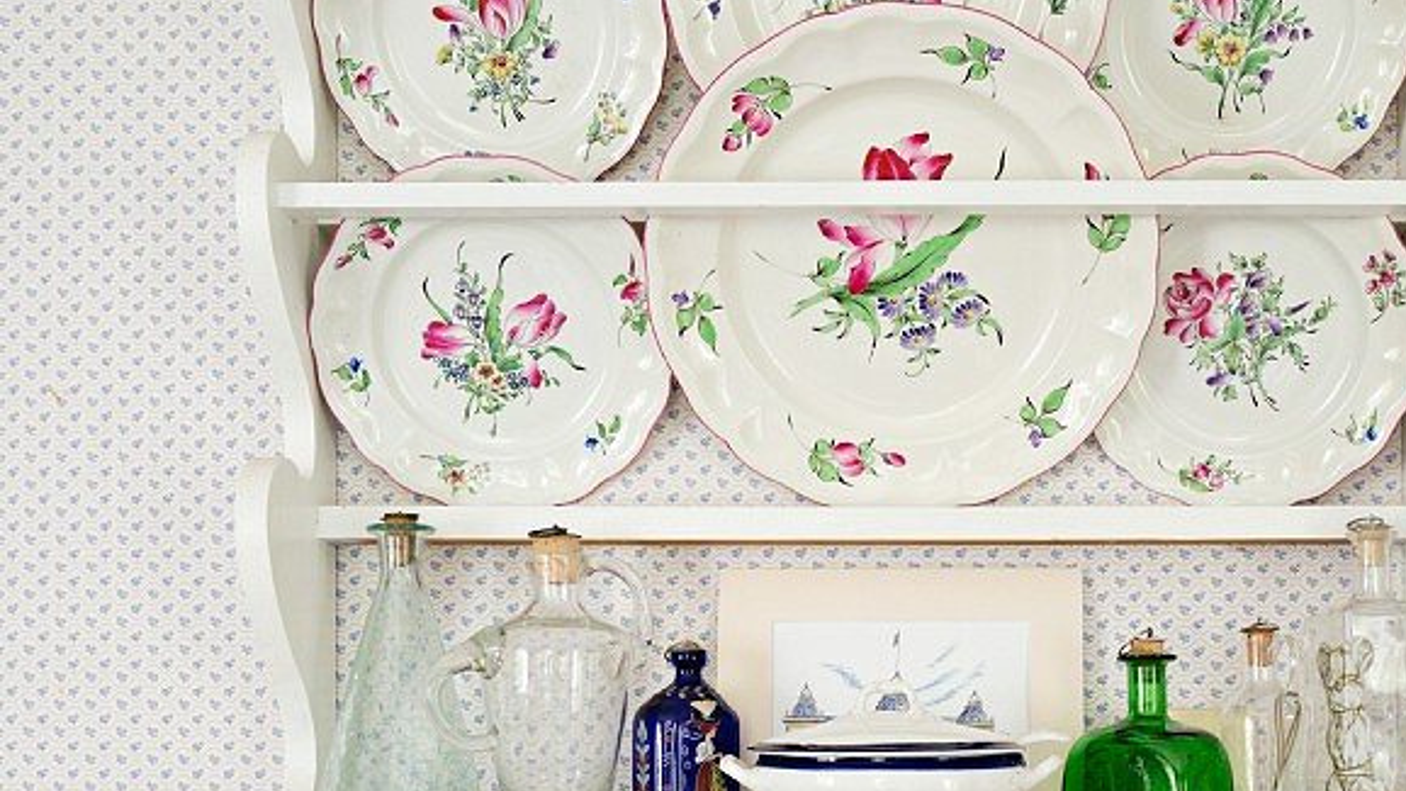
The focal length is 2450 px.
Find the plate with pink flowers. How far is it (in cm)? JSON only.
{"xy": [901, 264], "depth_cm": 168.8}
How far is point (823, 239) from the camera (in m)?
1.69
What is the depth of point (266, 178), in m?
1.58
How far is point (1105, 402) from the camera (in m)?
1.68
